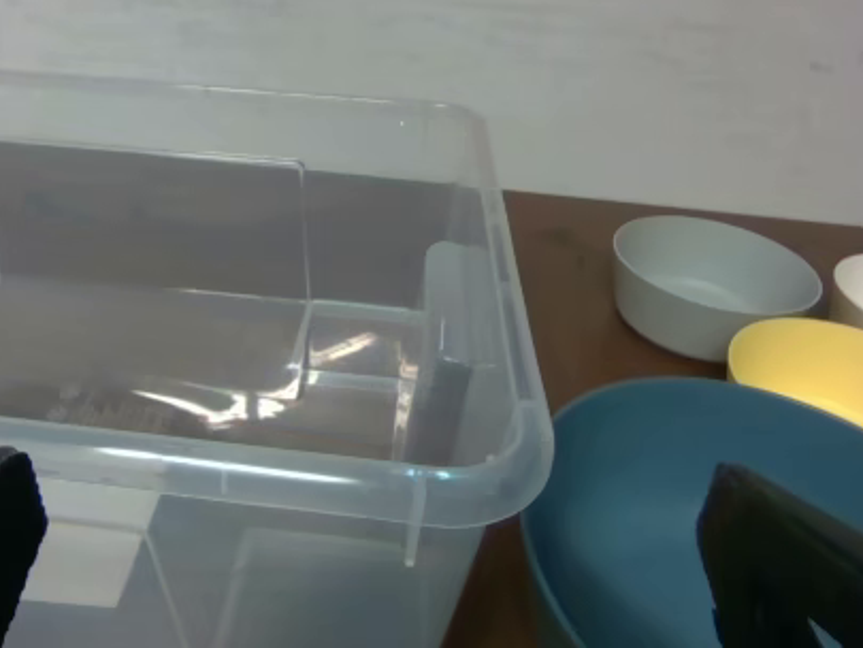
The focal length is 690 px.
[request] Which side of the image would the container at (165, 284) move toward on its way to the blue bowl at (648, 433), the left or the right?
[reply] Right
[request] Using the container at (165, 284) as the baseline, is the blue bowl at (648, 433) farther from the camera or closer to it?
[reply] Closer
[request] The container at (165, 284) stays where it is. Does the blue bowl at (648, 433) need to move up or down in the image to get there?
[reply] Up
